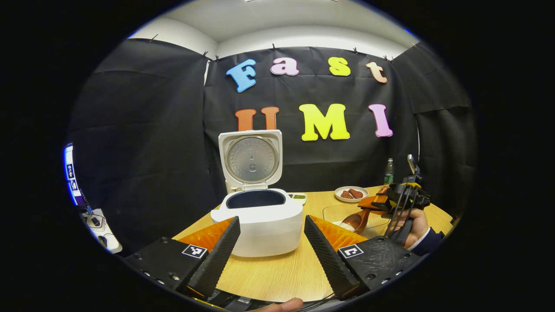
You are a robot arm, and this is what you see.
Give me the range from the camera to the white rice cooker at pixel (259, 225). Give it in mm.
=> 246
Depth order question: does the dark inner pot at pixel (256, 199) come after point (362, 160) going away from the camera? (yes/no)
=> no
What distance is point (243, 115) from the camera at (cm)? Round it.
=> 90
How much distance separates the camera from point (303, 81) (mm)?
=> 826
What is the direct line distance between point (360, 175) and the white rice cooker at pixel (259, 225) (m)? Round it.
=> 0.84
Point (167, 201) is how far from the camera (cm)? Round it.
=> 63
